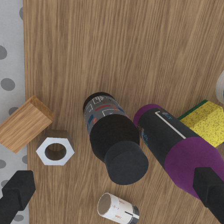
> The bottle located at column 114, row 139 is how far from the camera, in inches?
5.5 inches
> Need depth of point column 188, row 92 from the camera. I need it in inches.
10.0 inches
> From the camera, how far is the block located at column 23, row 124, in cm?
19.2 centimeters
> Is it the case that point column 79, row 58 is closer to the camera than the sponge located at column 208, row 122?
yes
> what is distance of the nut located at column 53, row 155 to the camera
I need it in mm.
232 millimeters
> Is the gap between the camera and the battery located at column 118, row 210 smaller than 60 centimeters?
yes
